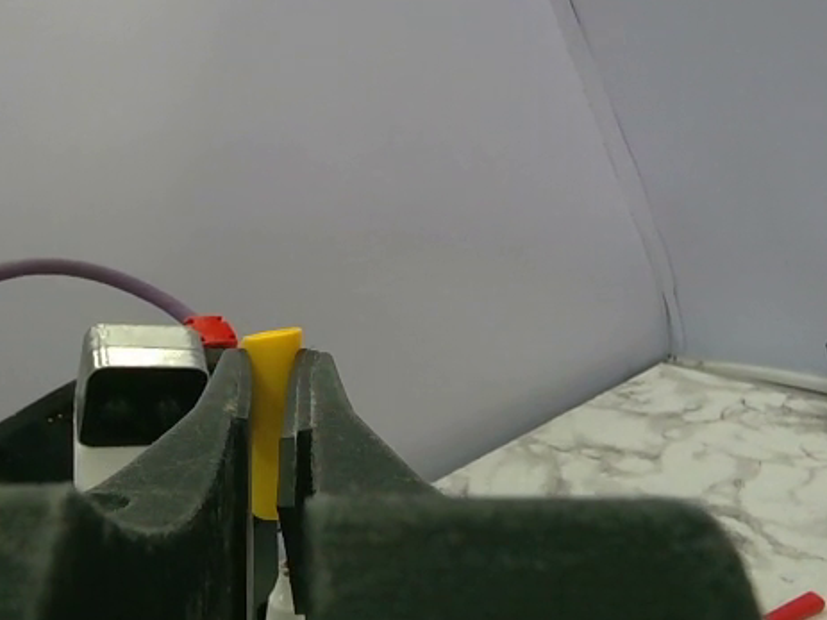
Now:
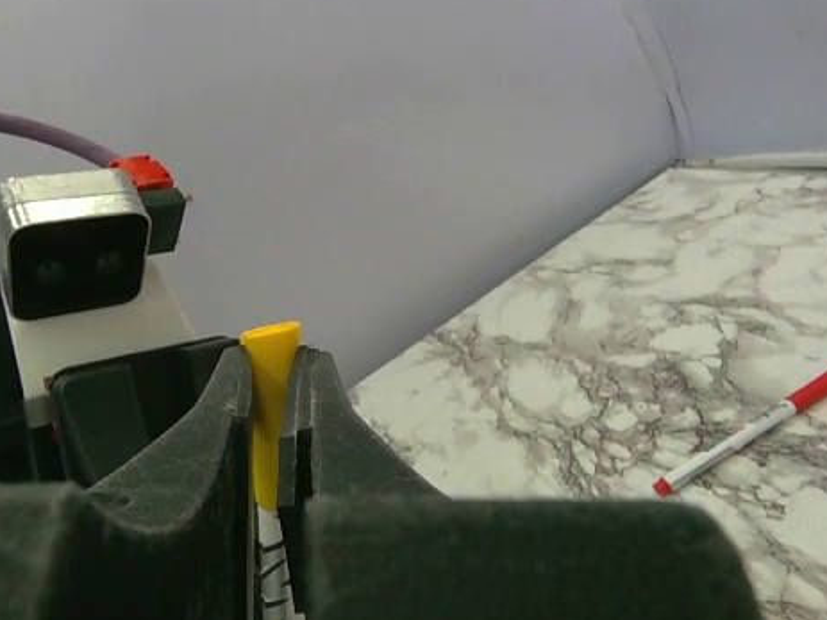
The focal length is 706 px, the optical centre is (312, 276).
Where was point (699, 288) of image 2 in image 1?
[683, 489]
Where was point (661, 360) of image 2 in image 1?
hidden
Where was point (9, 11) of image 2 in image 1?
[86, 136]
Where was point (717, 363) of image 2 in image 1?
hidden
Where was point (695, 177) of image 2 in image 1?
[685, 377]
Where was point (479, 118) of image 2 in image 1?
[491, 292]
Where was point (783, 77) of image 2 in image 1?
[770, 300]
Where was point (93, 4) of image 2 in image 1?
[161, 141]
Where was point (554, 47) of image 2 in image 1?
[566, 237]
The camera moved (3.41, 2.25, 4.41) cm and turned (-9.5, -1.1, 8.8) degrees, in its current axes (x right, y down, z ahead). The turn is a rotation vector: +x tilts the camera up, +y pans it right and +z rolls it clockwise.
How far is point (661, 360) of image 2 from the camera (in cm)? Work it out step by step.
Match in image 1: hidden, so can't triangulate
Estimated depth ≈ 54.4 cm
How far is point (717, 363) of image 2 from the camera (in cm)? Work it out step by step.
Match in image 1: hidden, so can't triangulate
Estimated depth ≈ 50.9 cm
